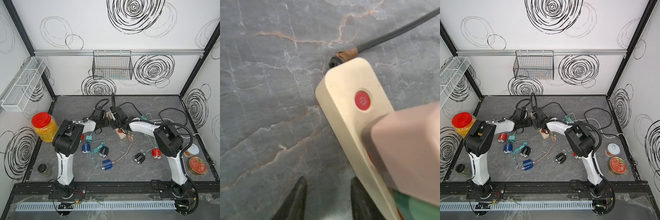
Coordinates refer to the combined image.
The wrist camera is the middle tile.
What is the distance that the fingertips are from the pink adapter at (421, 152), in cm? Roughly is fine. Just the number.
7
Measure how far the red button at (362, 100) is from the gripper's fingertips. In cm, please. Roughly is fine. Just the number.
6
